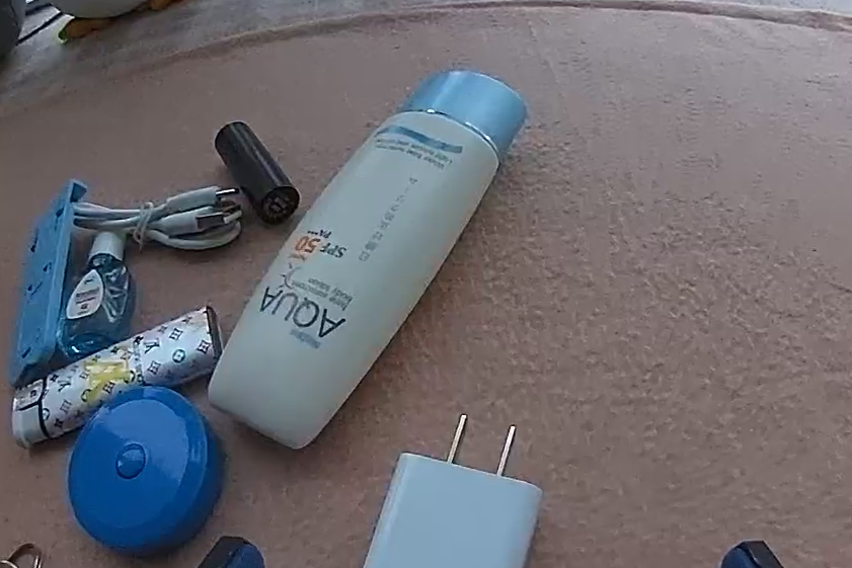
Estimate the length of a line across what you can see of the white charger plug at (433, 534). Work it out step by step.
Real size ~ 3.4 cm
Opposite edges: (379, 518), (524, 562)
Size in pixels = sqrt((524 - 379)**2 + (562 - 518)**2) = 152 px
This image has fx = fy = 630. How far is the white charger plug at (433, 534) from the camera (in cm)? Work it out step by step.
Distance = focal length * real size / size in pixels = 630 * 3.4 / 152 = 14.1 cm
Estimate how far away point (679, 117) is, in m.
0.238
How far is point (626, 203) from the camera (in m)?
0.213
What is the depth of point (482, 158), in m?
0.194
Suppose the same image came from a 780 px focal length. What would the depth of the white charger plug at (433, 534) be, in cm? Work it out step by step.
Distance = focal length * real size / size in pixels = 780 * 3.4 / 152 = 17.4 cm
